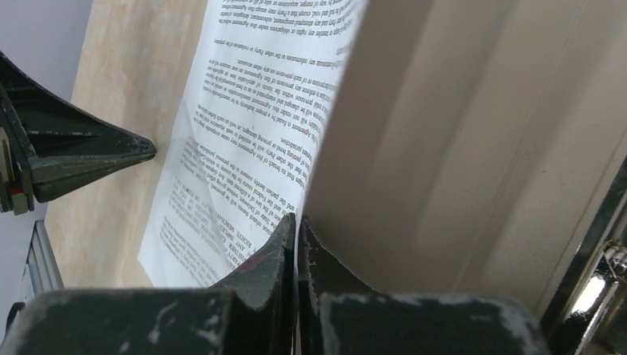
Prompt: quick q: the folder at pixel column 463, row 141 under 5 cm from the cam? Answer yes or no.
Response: No.

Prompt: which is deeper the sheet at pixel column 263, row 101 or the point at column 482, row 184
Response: The sheet at pixel column 263, row 101.

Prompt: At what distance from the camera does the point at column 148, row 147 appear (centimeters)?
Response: 25.6 cm.

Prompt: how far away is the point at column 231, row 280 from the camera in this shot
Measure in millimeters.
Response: 81 mm.

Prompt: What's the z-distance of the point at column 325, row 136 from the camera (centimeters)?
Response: 15.1 cm.

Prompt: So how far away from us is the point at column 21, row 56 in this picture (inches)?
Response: 17.5 in.

